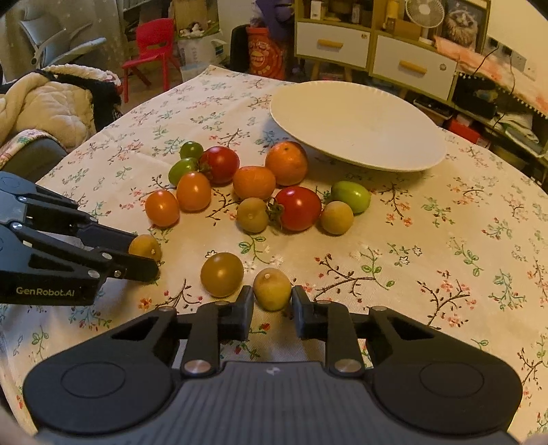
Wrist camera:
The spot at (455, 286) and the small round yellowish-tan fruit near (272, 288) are 14.9 cm apart.
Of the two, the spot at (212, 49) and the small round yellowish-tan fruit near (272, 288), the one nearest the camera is the small round yellowish-tan fruit near (272, 288).
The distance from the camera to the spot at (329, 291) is 17.2 cm.
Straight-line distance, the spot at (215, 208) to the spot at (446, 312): 21.4 cm.
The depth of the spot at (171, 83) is 137.1 cm.
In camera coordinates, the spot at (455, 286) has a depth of 16.4 cm.
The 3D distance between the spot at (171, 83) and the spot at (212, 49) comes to 34.7 cm.
